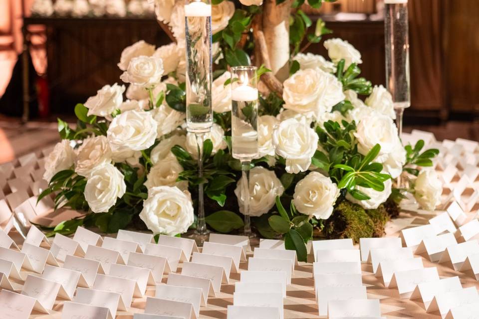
1. Compute the depth of the tall glass cylinder vase at x=244, y=130 in camera coordinates. [centimetres]
195 centimetres
2. How long is the tall glass cylinder vase at x=244, y=130, as best you can tell? [centimetres]
32 centimetres
3. I'm about to grab the white rose at x=312, y=91. How wide is it? [centimetres]
12 centimetres
4. How wide is the tall glass cylinder vase at x=244, y=130, so I know how far to open the claw? [centimetres]
5 centimetres
5. the green leaf at x=224, y=221 vs the white place card at x=434, y=289, which is further away
the green leaf
6. Camera-to-white rose at x=312, y=91 range? [centimetres]
204 centimetres
7. Can you estimate how wide the green leaf at x=224, y=221 actually is? [centimetres]
4 centimetres
